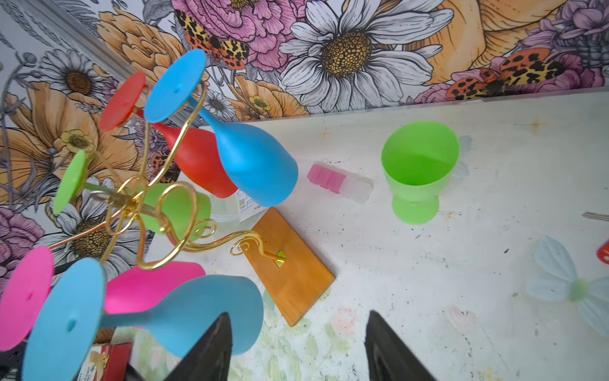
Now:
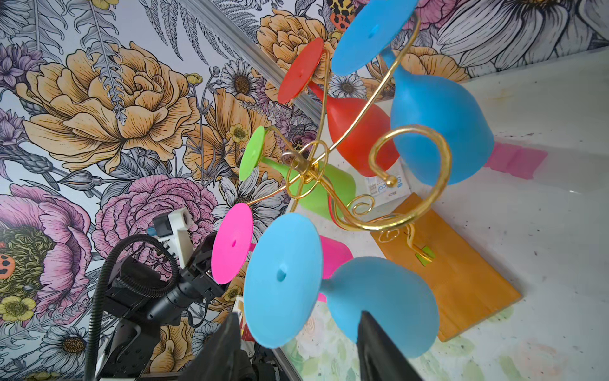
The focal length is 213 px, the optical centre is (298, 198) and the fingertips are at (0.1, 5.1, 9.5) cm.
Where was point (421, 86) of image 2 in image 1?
[234, 134]
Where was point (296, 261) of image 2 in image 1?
[83, 310]
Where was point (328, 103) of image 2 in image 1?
[167, 133]
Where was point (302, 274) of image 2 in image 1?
[88, 321]
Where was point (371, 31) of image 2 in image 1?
[176, 87]
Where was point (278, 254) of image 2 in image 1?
[67, 305]
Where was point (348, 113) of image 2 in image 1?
[190, 143]
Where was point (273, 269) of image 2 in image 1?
[63, 320]
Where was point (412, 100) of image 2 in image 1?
[228, 144]
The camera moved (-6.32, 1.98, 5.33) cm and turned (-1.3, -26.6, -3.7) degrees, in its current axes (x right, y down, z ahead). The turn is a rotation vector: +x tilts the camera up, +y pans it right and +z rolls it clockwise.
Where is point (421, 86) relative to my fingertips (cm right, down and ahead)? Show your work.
Match in image 1: (234, 134)
Lens distortion: small
Corrected for the turn = (234, 134) rotated by (1.3, 26.6, 3.7) degrees = (339, 129)
Disparity in x = 339 - 421 = -82 px
Pixels from centre = 339 - 298 = 41 px
Depth = (focal length × move right - pixels from centre × move ahead) / disparity = (213 × (-6.32) - 41 × 5.33) / (-82) = (-1346.16 - 218.53) / (-82) = -1564.69 / (-82) = 19.1 cm
Right of the camera ≈ 11.0 cm
Down from the camera ≈ -9.4 cm
From the fingertips = (right, down, depth) - fingertips = (11.0, -9.4, 19.1) - (0.1, 5.1, 9.5) = (10.9, -14.5, 9.6) cm
Is that point where the fingertips would close? no
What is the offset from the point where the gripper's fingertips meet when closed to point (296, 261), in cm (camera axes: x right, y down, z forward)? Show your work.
Match in image 1: (83, 310)
Lens distortion: small
Corrected for the turn = (83, 310) rotated by (1.3, 26.6, 3.7) degrees = (223, 268)
Disparity in x = 223 - 296 = -73 px
Pixels from centre = 223 - 298 = -75 px
Depth = (focal length × move right - pixels from centre × move ahead) / disparity = (213 × (-6.32) - (-75) × 5.33) / (-73) = (-1346.16 - (-399.75)) / (-73) = -946.41 / (-73) = 13.0 cm
Right of the camera ≈ -0.2 cm
Down from the camera ≈ 3.5 cm
From the fingertips = (right, down, depth) - fingertips = (-0.2, 3.5, 13.0) - (0.1, 5.1, 9.5) = (-0.3, -1.6, 3.5) cm
Is that point where the fingertips would close? no
